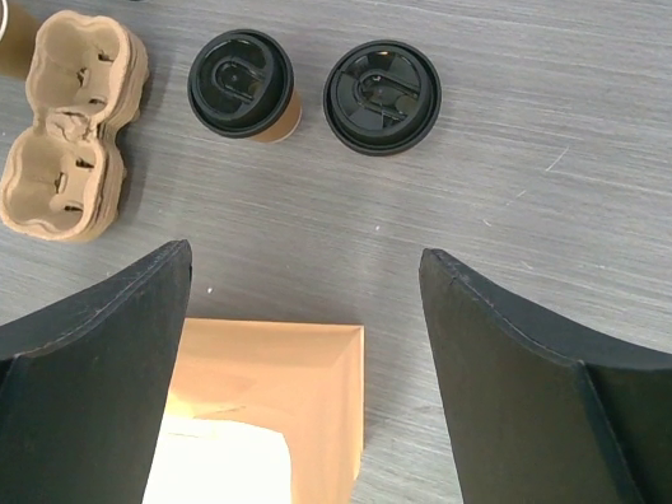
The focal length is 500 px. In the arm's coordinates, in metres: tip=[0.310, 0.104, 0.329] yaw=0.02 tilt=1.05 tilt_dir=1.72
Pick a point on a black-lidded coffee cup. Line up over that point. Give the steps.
Black-lidded coffee cup: at (243, 97)
Spot straight below the gripper: (385, 272)
Error right in the image ≈ -0.098 m
Error up in the image ≈ 0.133 m
Image right, in the arm's axes = (cos(yaw), sin(yaw)) = (cos(0.02), sin(0.02)) = (1.000, 0.020)
Image up, in the arm's axes = (-sin(yaw), cos(yaw)) = (-0.020, 1.000)
Move = error right × image right + error up × image up = -0.098 × (1.000, 0.020) + 0.133 × (-0.020, 1.000) = (-0.101, 0.131) m
New position = tip + move = (0.310, 0.104) + (-0.101, 0.131) = (0.209, 0.235) m
Length of the move = √((-0.101)² + 0.131²) = 0.165 m
Lined up before the move (within 0.02 m)? 0.165 ≥ 0.02, so no
